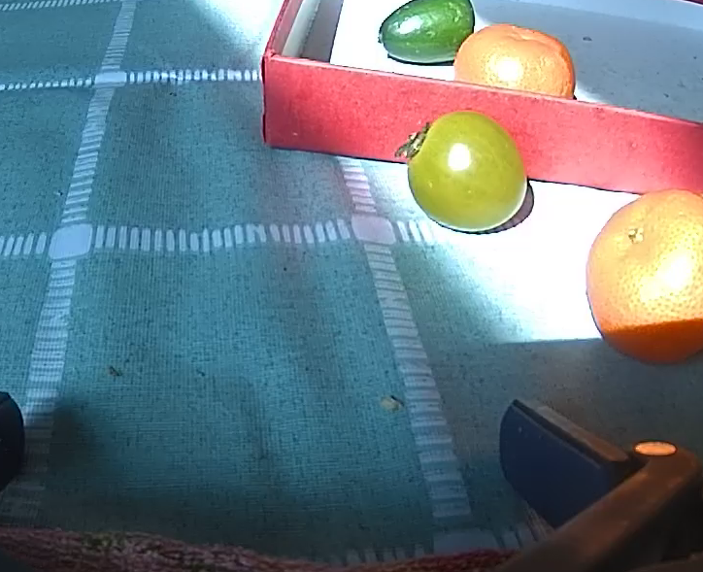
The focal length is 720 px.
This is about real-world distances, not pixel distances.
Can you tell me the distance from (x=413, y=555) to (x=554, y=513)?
0.103ft

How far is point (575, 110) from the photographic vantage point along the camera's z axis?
21.6 cm

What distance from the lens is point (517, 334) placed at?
187 millimetres

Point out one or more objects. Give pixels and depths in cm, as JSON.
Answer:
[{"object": "red box", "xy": [574, 143], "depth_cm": 22.6}, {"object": "green tomato", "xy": [464, 169], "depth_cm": 19.9}]

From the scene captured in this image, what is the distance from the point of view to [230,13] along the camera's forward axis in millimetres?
333

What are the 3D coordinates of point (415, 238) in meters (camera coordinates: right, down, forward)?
(0.019, -0.014, 0.214)

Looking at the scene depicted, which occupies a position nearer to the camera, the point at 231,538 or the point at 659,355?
the point at 231,538

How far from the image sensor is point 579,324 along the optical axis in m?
0.192

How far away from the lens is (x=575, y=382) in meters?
0.176

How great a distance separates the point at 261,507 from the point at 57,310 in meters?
0.078

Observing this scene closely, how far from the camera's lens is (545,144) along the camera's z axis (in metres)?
0.228

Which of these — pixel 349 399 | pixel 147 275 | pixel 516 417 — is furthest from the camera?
pixel 147 275

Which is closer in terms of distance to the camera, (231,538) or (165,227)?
(231,538)

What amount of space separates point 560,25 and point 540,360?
232 millimetres

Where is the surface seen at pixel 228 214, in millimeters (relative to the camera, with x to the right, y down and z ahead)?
(-37, -21, 214)

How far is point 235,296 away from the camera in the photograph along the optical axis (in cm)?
18.8

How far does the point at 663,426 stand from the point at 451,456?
0.186 ft

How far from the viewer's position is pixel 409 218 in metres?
0.221
